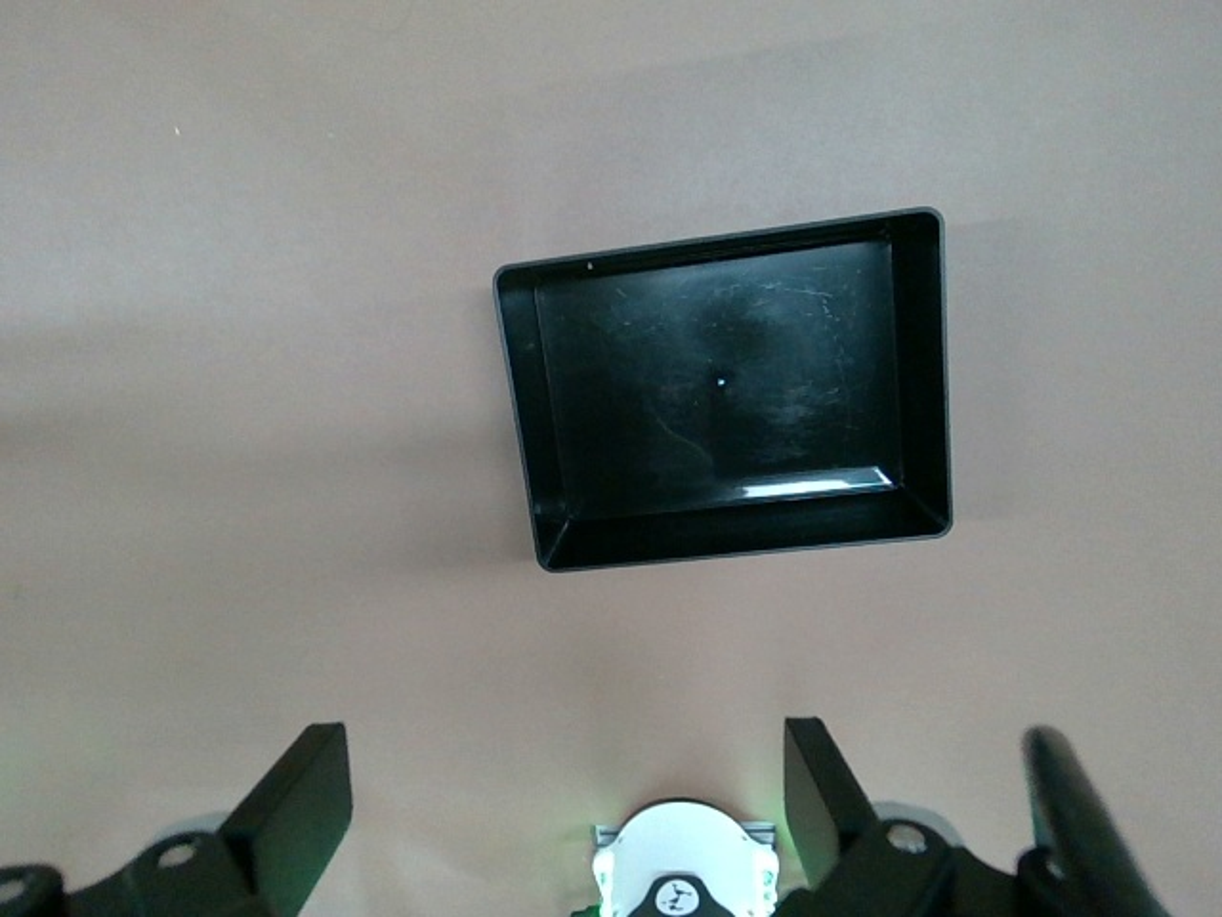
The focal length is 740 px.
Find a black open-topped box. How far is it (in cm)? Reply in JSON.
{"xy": [732, 392], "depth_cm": 64.8}
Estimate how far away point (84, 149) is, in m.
0.651
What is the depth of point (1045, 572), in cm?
65.5
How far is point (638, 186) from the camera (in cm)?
61.4
